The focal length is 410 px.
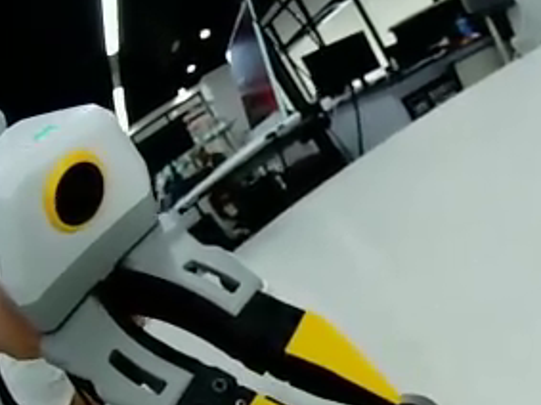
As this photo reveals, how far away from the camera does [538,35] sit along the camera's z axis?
188.1 cm

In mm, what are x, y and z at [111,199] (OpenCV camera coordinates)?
(-62, -2, 148)

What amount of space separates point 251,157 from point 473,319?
22.52 inches

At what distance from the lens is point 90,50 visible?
3.383 m

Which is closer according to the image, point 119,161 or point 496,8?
point 119,161

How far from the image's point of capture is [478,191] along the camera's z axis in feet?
0.956

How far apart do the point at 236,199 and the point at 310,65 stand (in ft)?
4.486

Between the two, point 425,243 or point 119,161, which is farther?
point 425,243

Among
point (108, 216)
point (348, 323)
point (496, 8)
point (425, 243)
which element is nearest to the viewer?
point (108, 216)

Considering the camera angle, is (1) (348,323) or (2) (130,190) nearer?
(2) (130,190)

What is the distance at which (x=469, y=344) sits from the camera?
6.24 inches

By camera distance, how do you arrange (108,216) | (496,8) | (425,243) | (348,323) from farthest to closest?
1. (496,8)
2. (425,243)
3. (348,323)
4. (108,216)

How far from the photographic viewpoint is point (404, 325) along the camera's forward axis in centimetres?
20.2

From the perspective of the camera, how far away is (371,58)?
8.693ft

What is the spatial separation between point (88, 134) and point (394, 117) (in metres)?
1.996

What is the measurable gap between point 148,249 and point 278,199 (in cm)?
313.0

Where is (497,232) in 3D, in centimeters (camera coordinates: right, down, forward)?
(14.1, 1.7, 22.4)

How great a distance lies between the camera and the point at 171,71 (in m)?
4.752

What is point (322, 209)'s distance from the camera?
514 millimetres

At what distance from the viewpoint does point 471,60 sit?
6.712ft

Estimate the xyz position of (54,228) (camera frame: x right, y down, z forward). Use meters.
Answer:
(-0.077, 0.006, 0.127)

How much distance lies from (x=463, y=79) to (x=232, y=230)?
228.5 cm

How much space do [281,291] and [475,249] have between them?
0.177 m
